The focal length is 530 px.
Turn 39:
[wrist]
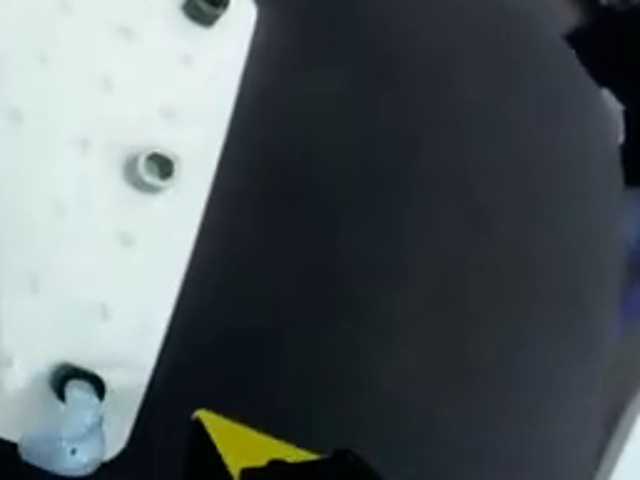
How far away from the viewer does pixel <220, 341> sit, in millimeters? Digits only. 153
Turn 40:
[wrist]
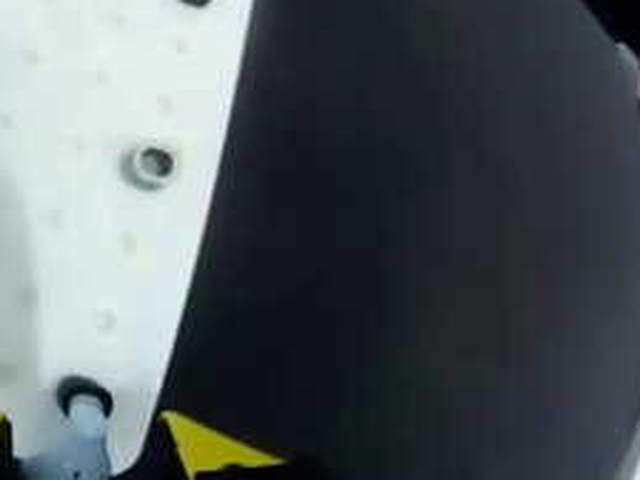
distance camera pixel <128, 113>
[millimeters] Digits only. 129
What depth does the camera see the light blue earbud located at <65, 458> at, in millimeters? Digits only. 83
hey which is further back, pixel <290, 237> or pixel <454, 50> pixel <454, 50>
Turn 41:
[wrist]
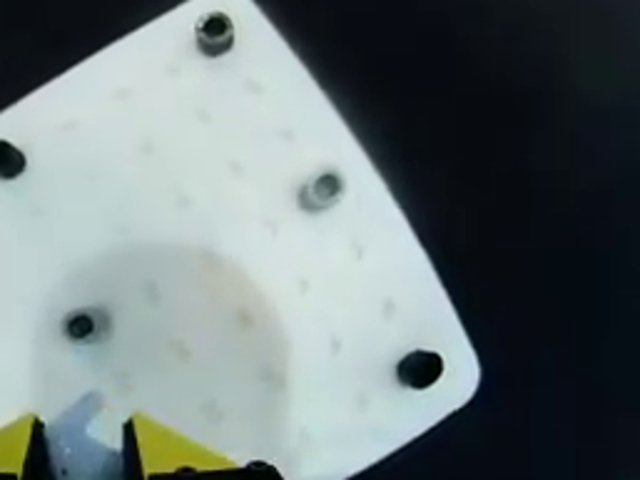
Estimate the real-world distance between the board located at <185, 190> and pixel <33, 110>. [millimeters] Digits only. 59
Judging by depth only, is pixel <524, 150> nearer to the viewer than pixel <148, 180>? Nope
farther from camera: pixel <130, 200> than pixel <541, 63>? Nope
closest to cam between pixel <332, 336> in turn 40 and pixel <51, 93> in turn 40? pixel <51, 93> in turn 40
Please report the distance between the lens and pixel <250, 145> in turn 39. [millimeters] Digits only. 167
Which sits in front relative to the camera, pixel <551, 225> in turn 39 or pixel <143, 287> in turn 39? pixel <143, 287> in turn 39
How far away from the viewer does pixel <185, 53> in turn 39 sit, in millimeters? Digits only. 151
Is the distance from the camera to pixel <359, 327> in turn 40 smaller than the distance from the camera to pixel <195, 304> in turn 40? Nope
